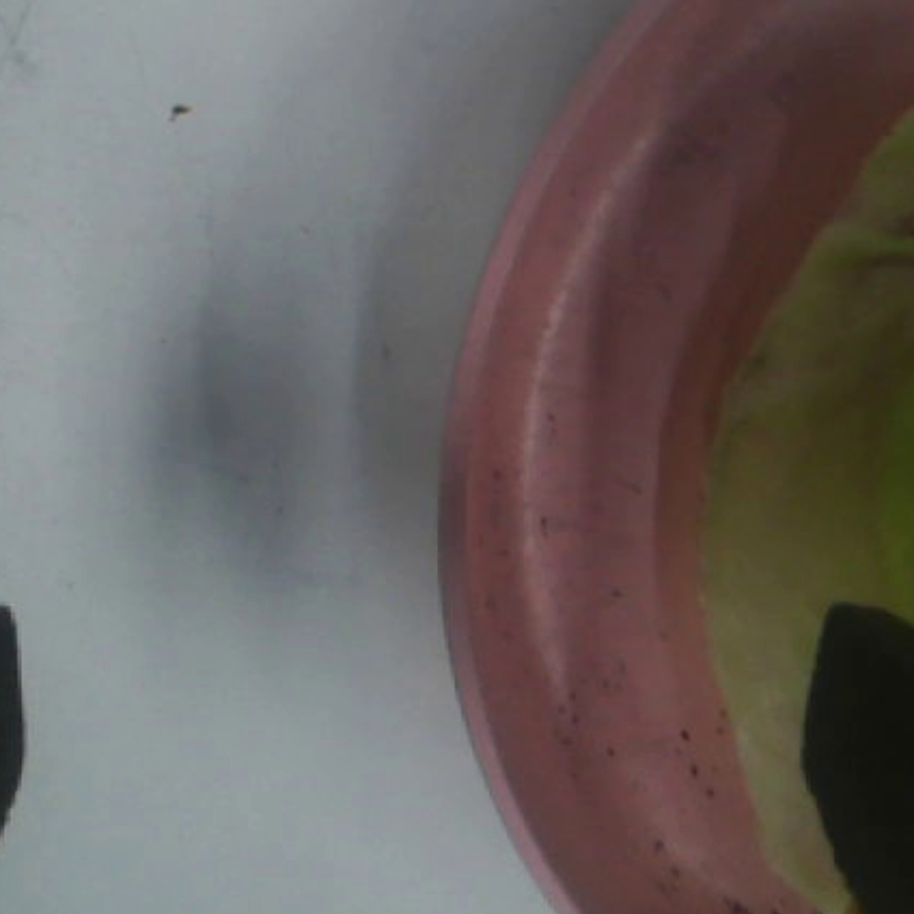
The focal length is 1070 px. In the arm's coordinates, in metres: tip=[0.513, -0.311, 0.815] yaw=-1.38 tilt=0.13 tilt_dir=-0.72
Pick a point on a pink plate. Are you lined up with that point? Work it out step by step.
Pink plate: at (725, 121)
Spot straight below the gripper: (373, 487)
Gap right in the image ~ 0.050 m
Gap up in the image ~ 0.060 m
Image right, in the arm's axes = (cos(yaw), sin(yaw)) = (cos(-1.38), sin(-1.38)) = (0.190, -0.982)
Image up, in the arm's axes = (-sin(yaw), cos(yaw)) = (0.982, 0.190)
Move = gap right * image right + gap up * image up = 0.050 * (0.190, -0.982) + 0.060 * (0.982, 0.190) = (0.068, -0.038) m
Goal = tip + move = (0.513, -0.311) + (0.068, -0.038) = (0.581, -0.349) m
Length of the move = sqrt(0.068**2 + (-0.038)**2) = 0.078 m
Lined up (within 0.02 m)? 0.078 >= 0.02, so no
